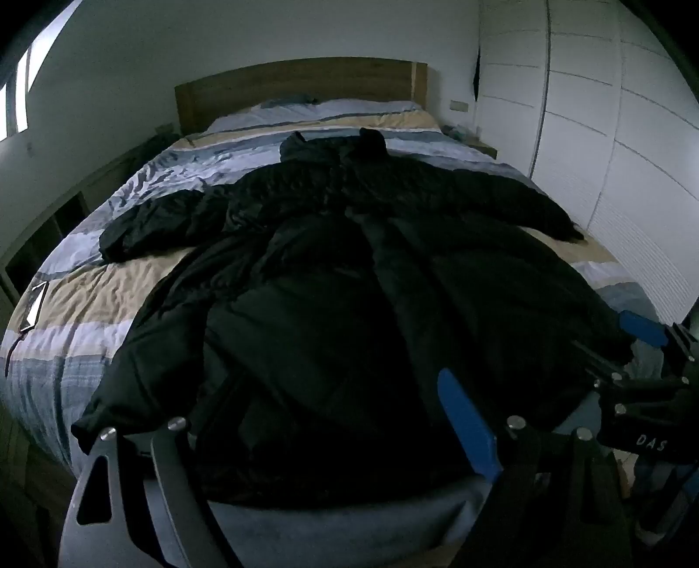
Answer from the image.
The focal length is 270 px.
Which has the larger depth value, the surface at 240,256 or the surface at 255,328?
the surface at 240,256
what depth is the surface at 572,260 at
approximately 38.4 centimetres
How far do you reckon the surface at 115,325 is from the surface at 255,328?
approximately 30.2 centimetres
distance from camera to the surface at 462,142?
approximately 156.8 centimetres
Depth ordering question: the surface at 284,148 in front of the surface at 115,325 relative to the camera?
no
